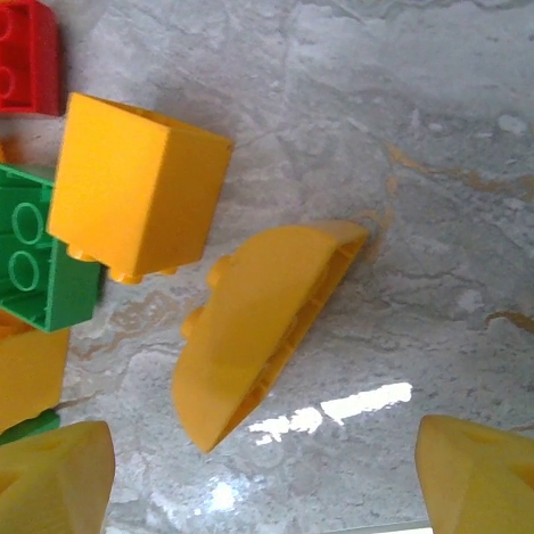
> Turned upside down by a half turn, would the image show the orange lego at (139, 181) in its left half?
no
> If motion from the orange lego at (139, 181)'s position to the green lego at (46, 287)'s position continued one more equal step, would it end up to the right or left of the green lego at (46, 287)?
left
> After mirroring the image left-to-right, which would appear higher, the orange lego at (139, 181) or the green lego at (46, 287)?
the orange lego
